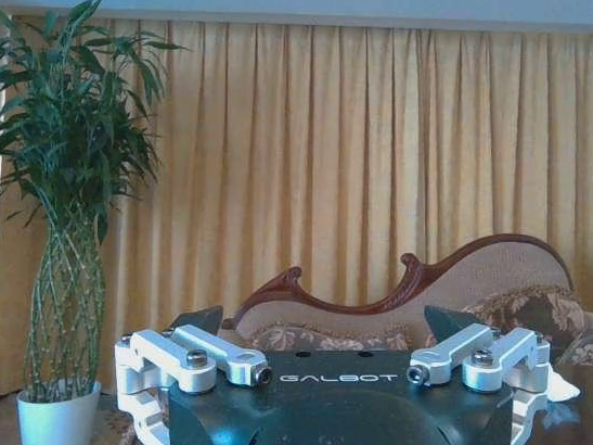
[request] Report the depth value at the spot at pixel (x=65, y=232). Give it in m. Round it. Number only.
[reply] 1.9
[request] State how much farther from the camera the spot at pixel (x=5, y=195) is than the white pot at (x=57, y=427). Give it in m. Round it. Number only.
[reply] 0.8
[request] Give me the range from the camera to the spot at pixel (x=565, y=1). Give it in m. Round it. Number only.
[reply] 2.1
[request] how far away is the spot at pixel (x=348, y=29) from the camera in this shot
Give it in m. Round it. Number only.
[reply] 2.6
[request] Tell me how far into the scene the spot at pixel (x=257, y=109) sits, measured from the camera. Give it in m. Round it. Number only.
[reply] 2.6
